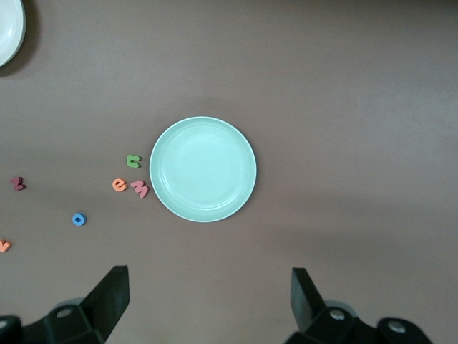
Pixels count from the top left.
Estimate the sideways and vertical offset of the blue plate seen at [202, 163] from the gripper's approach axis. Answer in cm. Left by 3.9 cm, up by 3.6 cm
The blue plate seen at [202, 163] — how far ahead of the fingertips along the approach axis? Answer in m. 0.373 m
